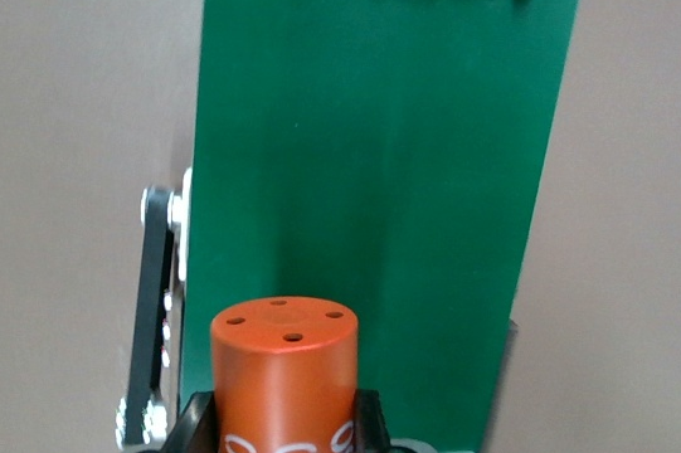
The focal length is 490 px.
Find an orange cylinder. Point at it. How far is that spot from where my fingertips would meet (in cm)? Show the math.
Where the fingertips would meet: pixel (285, 417), depth: about 16.4 cm
Orange cylinder: pixel (282, 350), depth: about 12.9 cm
Forward = object depth - fingertip depth = 12.9 - 16.4 = -3.5 cm
Right of the fingertips: about 0.1 cm
Down from the fingertips: about -3.1 cm
Total distance = sqrt(forward^2 + right^2 + down^2) = sqrt((-3.5)^2 + 0.1^2 + (-3.1)^2) = 4.7 cm
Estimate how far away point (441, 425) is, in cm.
23.6
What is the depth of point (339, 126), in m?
0.199
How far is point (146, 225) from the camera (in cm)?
23.4
